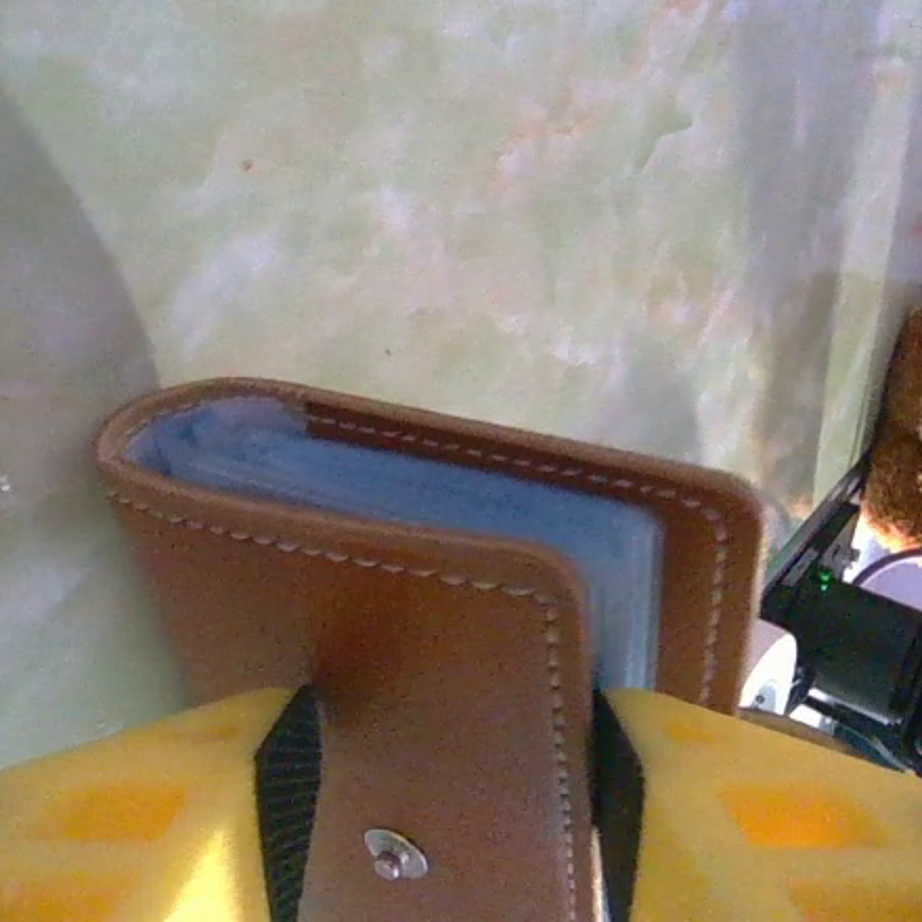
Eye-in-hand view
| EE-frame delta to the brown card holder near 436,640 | left by 0.001m, up by 0.010m, back by 0.005m |
